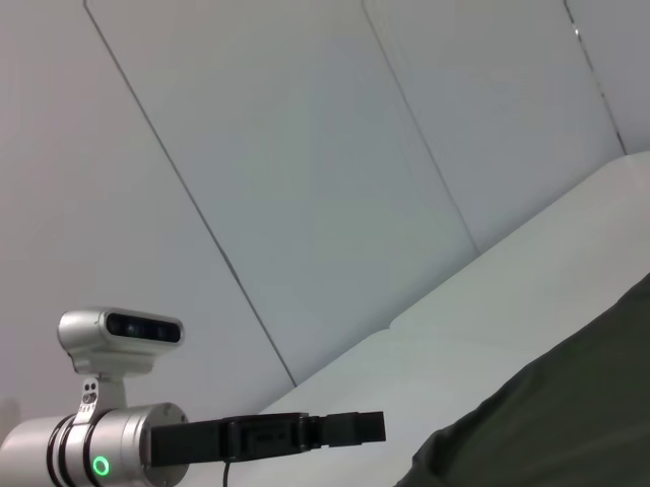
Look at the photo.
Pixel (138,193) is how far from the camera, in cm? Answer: 81.7
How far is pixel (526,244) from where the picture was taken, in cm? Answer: 96.2
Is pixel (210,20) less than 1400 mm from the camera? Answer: Yes
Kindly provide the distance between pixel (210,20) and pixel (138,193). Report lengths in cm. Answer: 25.6
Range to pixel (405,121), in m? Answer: 0.983
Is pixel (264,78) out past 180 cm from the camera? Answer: No
